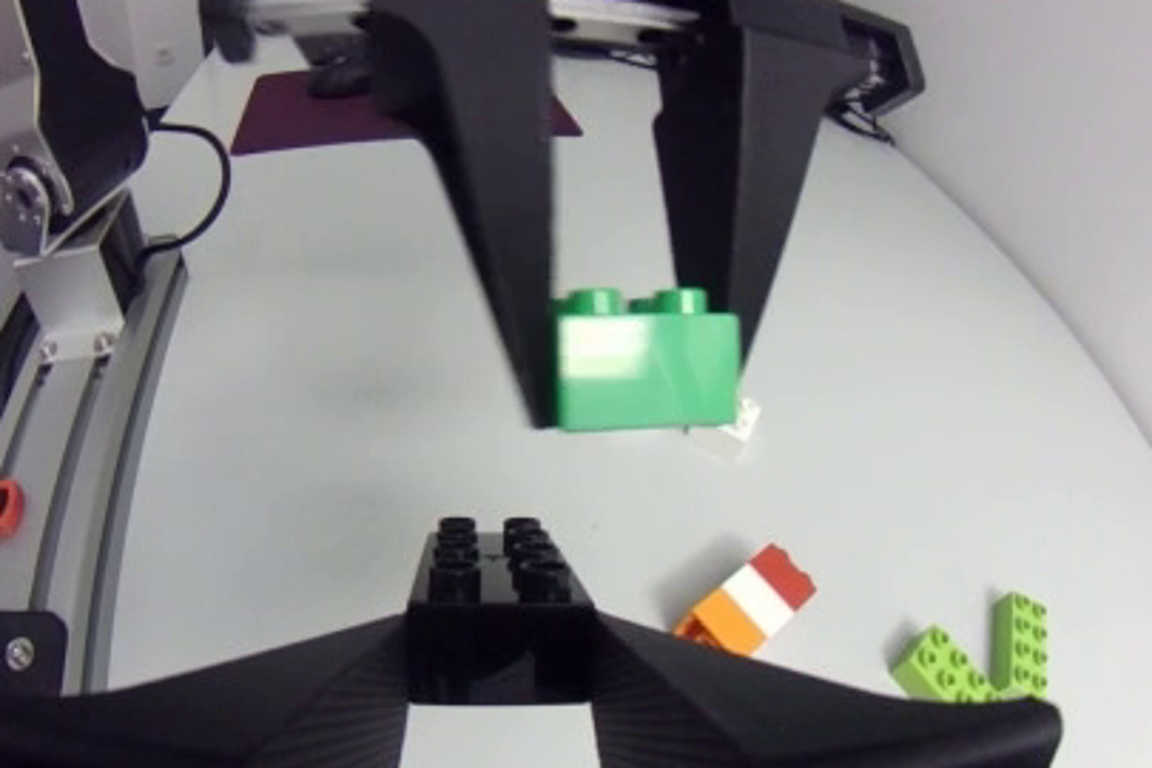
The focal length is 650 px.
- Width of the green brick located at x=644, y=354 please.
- approximately 0.021 m
